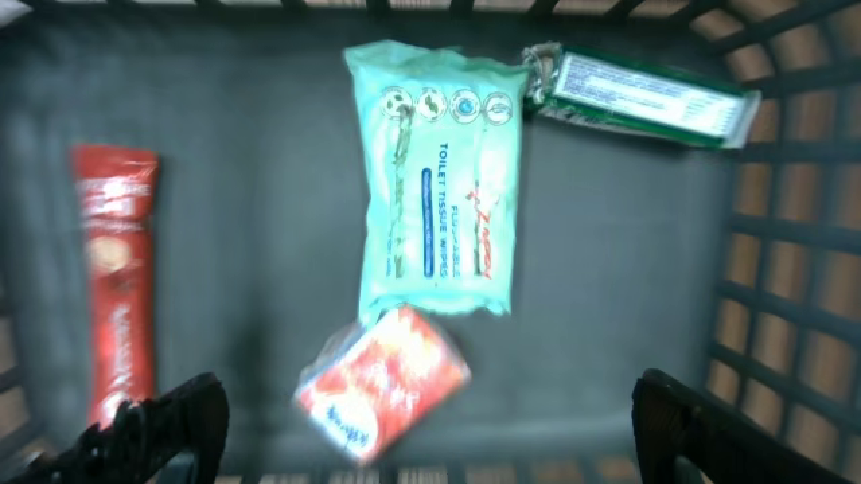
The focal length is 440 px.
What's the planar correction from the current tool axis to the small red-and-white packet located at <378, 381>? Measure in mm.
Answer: 26 millimeters left and 85 millimeters down
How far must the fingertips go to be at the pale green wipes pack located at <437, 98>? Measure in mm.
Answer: 140 millimeters
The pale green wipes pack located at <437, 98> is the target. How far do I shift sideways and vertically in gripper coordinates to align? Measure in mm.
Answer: 3 millimeters right and 44 millimeters up
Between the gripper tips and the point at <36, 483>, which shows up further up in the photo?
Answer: the gripper tips
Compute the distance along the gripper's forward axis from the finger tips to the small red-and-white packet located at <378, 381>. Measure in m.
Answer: 0.094 meters
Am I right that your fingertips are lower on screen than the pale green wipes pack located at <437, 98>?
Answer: yes
